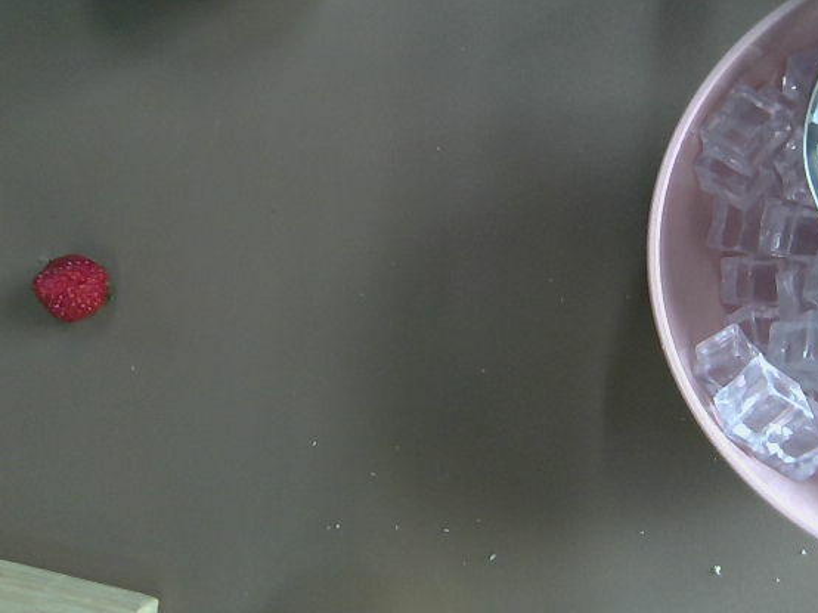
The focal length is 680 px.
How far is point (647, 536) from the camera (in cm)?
30.4
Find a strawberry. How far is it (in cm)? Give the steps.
Location: (70, 287)
Opposite edges: (49, 263), (96, 310)
Span in pixels = sqrt((96 - 49)^2 + (310 - 263)^2) = 66 px
True span: about 3.1 cm
Distance from the camera = focal length * true span / span in pixels = 680 * 3.1 / 66 = 31.9 cm
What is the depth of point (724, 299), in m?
0.293
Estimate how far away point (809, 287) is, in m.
0.259
